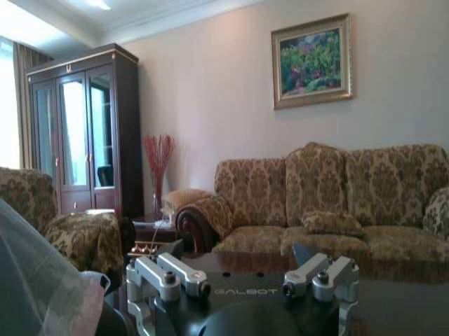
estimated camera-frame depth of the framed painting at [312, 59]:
241.9 cm
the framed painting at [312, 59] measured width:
78.3 cm
